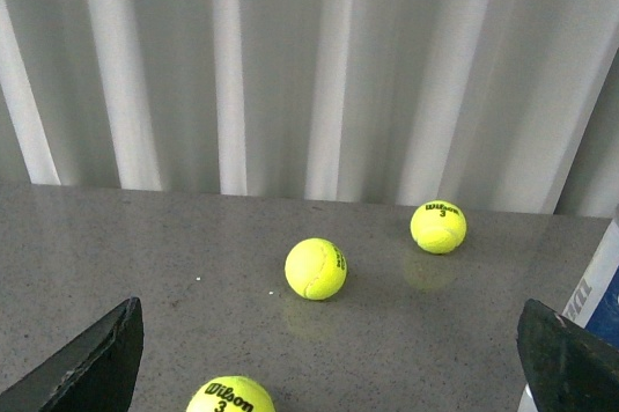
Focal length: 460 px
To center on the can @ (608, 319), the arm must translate right.
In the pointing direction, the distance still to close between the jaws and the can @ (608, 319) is 0.140 m.
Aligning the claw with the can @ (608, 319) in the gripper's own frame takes 0.195 m to the right and 0.128 m down.
